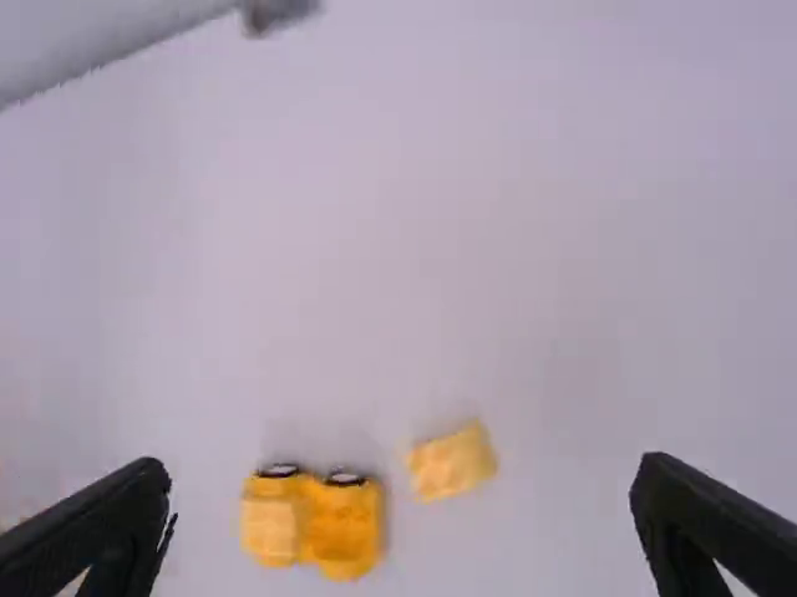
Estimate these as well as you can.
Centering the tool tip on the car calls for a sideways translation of 5.7cm to the left.
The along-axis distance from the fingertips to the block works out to 14.8cm.
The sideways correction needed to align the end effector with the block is 2.9cm to the right.
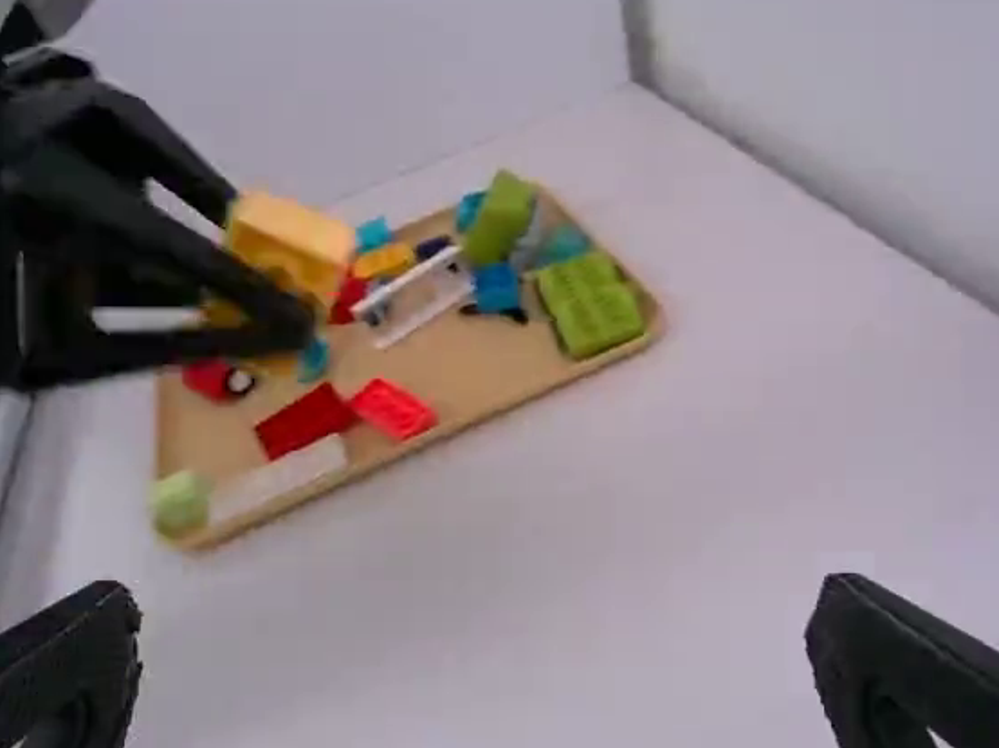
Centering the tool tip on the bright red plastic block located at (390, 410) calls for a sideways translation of 6.0cm to the left.
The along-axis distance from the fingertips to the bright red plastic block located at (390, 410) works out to 35.6cm.
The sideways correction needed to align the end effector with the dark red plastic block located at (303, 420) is 12.0cm to the left.
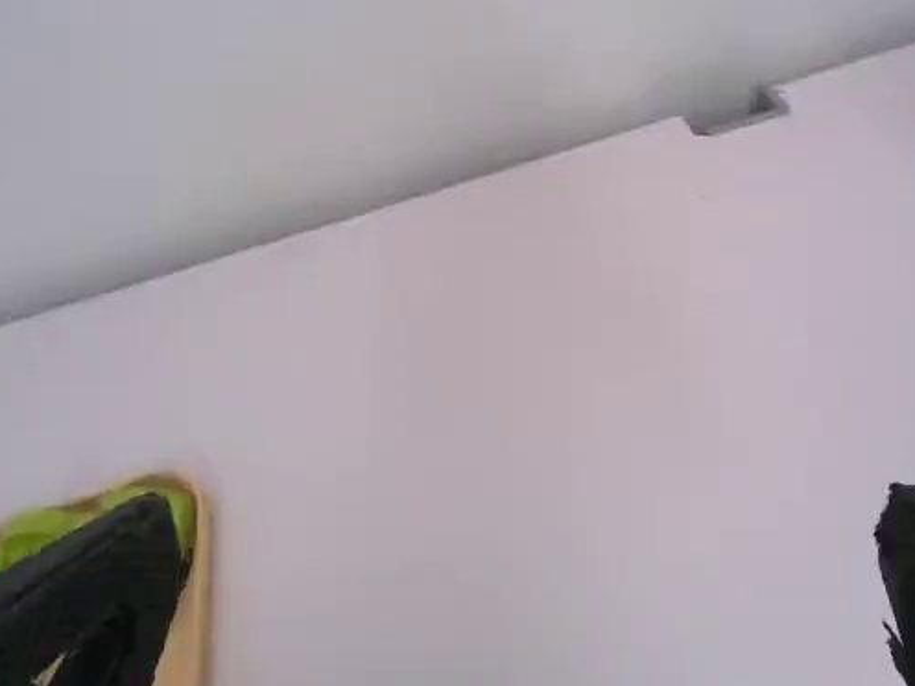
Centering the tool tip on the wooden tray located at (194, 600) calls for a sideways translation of 15.0cm to the left.
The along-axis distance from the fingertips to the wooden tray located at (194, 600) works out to 15.1cm.
